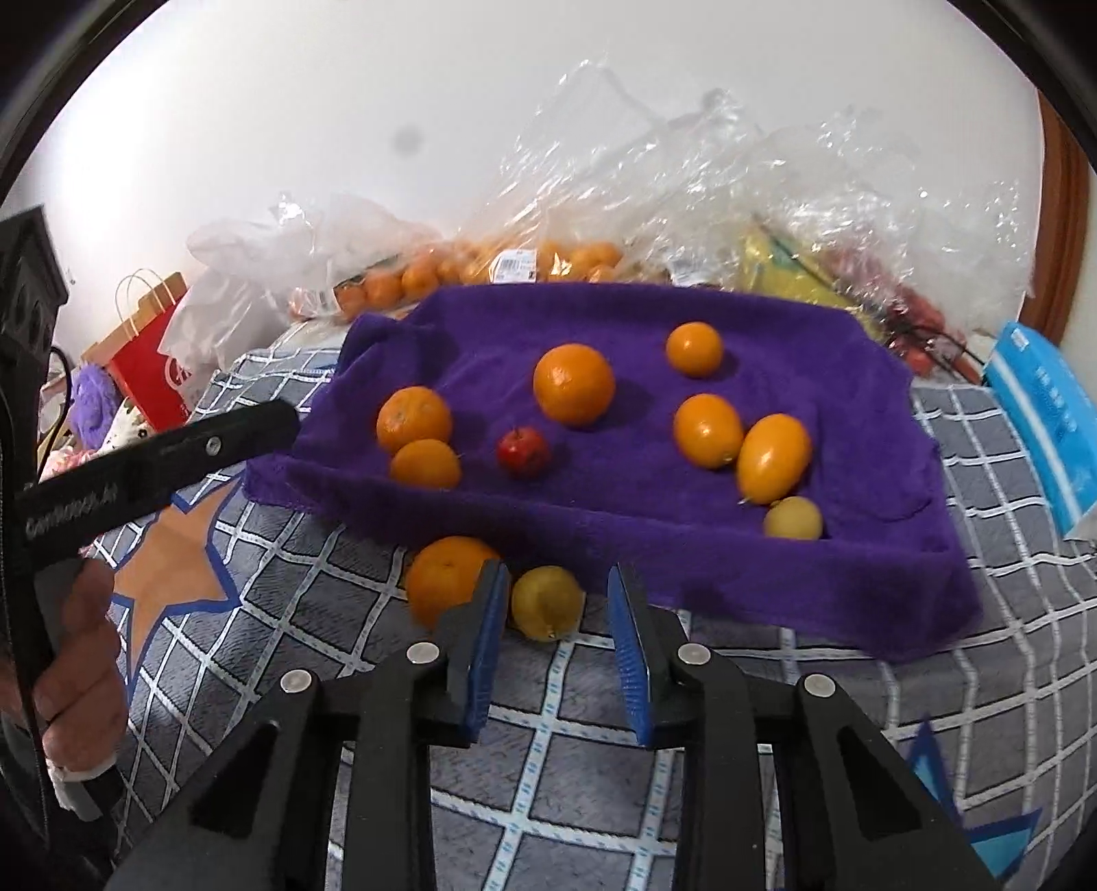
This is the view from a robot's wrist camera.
Input: Suppose the arm on whichever side of the frame is closer handles the small yellow fruit at <792, 517>. Is that the left-side arm?
Options: yes | no
Output: no
Input: To stop the yellow lemon from being pushed sideways into the small yellow fruit at <792, 517>, which side of the yellow lemon should a stopper go on, left or right, as the camera sees it?
Options: left | right
Output: right
